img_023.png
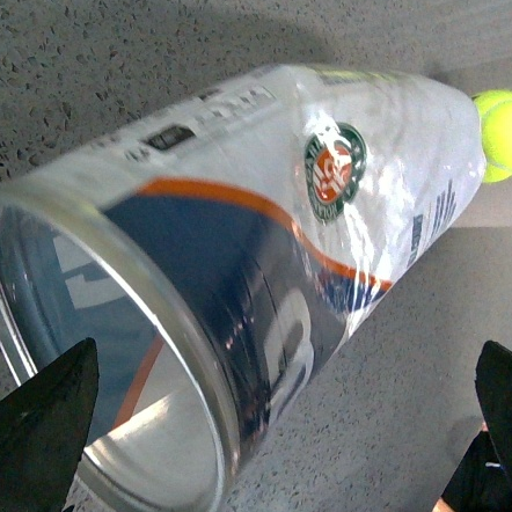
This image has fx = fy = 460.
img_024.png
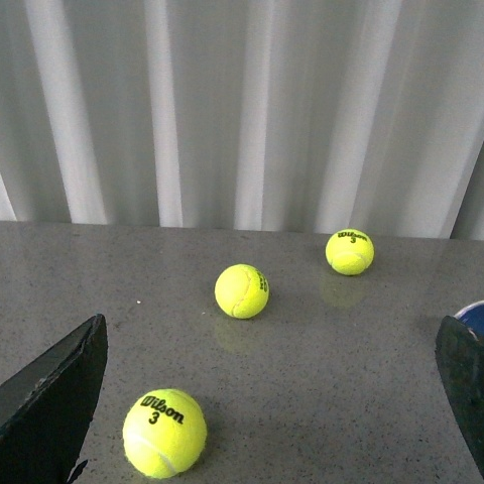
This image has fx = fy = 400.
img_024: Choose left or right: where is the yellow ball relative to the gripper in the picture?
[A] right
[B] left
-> B
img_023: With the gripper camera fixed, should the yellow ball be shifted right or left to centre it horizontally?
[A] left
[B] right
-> A
